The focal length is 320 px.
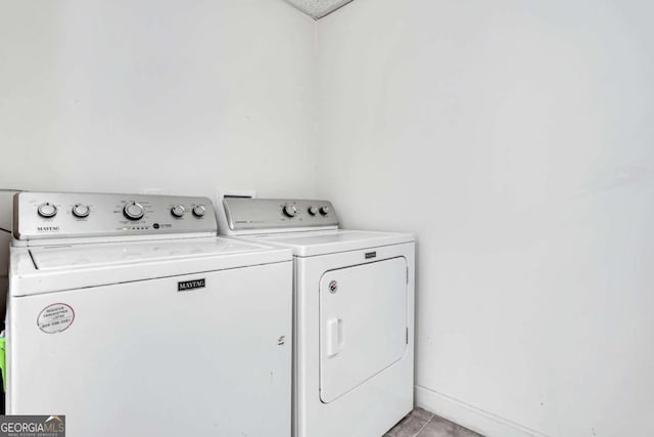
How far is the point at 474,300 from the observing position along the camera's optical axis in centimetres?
149

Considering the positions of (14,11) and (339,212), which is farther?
(339,212)

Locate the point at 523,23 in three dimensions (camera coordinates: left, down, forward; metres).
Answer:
(-0.82, -0.81, 1.34)

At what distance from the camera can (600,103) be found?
1.17 metres

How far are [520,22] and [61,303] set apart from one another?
1.82 metres

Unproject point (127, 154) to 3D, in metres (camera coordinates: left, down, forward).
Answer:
(0.90, -0.29, 1.45)

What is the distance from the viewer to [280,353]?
105cm

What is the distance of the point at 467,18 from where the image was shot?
1.50m

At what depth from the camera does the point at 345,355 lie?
123cm

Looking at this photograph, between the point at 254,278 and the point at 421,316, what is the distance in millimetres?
1038

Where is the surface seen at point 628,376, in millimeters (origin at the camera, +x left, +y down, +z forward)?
(-1057, 551, 1126)

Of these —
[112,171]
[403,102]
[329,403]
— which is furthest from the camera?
[403,102]

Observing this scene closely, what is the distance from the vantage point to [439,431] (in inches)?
57.7

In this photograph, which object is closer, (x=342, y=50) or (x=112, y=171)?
(x=112, y=171)

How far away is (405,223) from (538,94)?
0.81m

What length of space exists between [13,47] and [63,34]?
176mm

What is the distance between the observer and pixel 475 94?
1.48m

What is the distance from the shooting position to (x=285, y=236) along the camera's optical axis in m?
1.52

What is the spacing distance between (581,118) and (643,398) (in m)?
1.01

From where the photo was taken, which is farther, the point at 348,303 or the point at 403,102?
the point at 403,102

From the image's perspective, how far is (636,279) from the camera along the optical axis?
3.65ft

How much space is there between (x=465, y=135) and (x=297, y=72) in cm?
119

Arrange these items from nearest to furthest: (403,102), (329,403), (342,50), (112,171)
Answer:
(329,403), (112,171), (403,102), (342,50)
